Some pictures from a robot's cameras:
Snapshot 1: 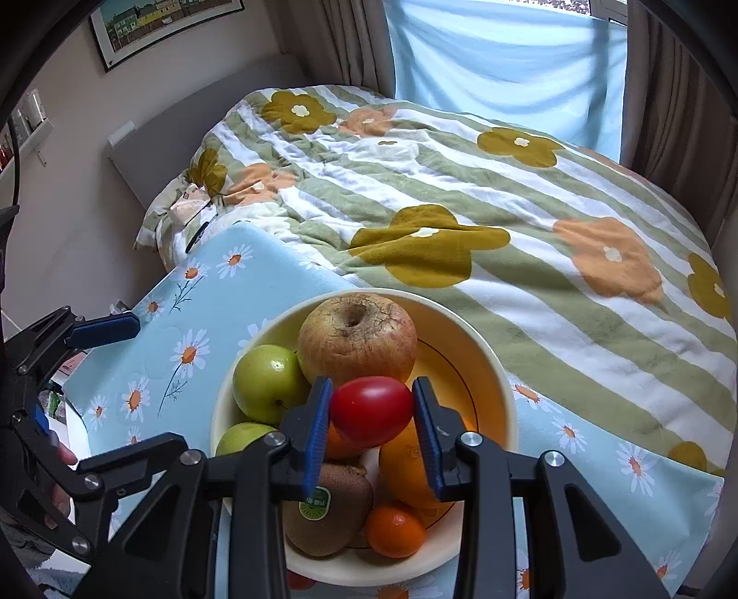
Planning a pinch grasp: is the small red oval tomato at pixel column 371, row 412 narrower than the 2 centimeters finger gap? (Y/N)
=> N
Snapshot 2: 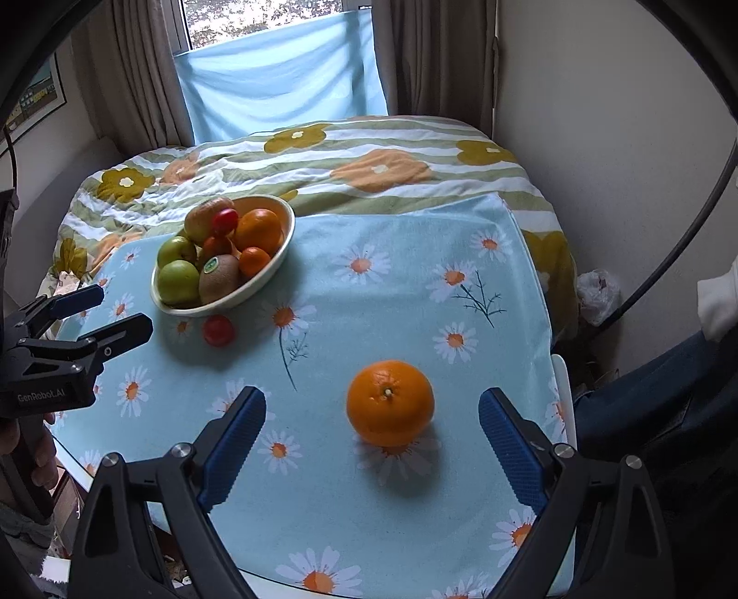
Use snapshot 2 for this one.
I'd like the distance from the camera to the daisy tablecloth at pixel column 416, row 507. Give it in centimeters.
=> It's about 16.6 centimeters away.
